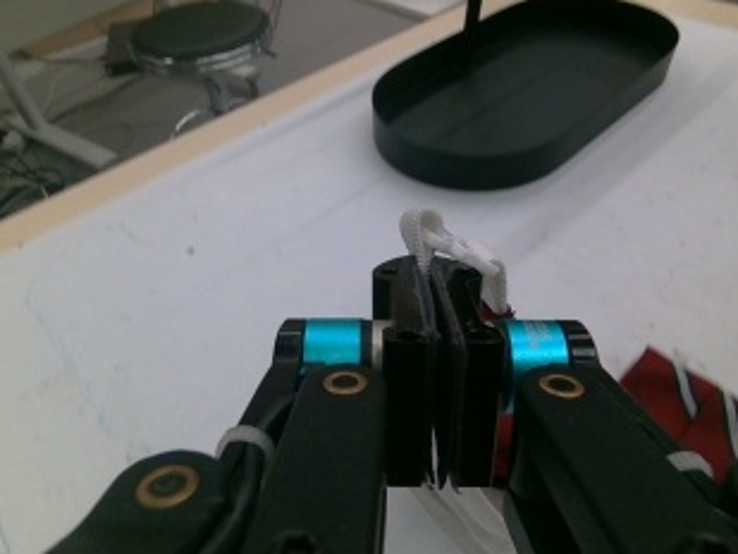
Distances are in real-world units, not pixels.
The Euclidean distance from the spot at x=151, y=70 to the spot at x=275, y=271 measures 99.2 centimetres.
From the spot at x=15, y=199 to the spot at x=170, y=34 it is 71.5 centimetres.
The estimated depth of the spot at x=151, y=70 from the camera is 110.7 centimetres.
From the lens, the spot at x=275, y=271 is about 31.6 centimetres away.
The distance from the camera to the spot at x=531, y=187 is 34.9 centimetres.
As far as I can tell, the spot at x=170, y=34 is 113.1 centimetres from the camera.
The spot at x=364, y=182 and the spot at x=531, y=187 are 11.4 centimetres apart.
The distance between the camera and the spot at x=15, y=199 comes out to 145.1 centimetres.
